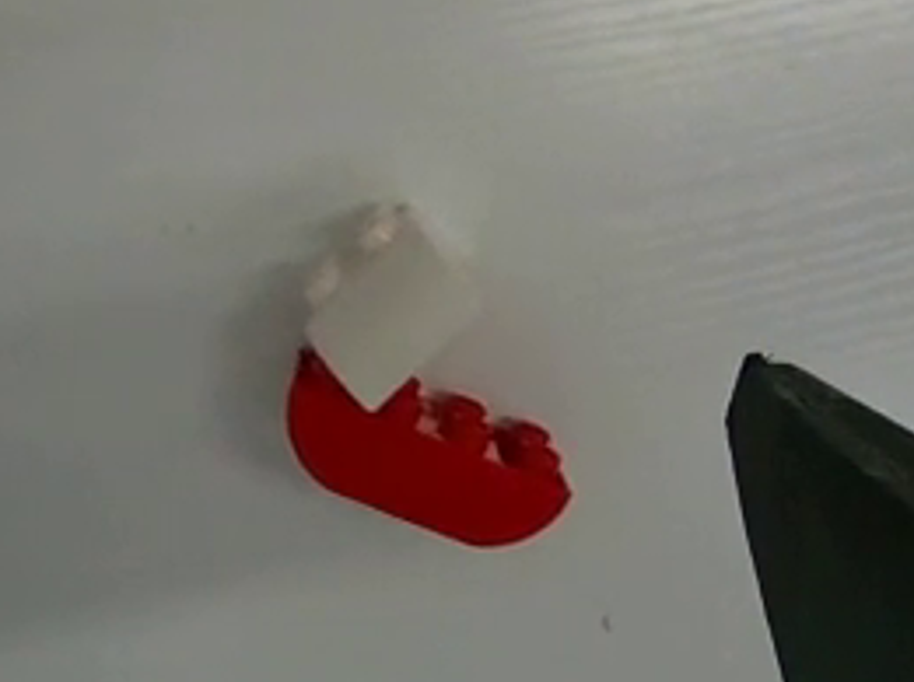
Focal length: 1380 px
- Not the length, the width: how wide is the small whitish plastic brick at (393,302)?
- 0.03 meters
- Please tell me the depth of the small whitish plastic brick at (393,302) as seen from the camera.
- 0.27 meters
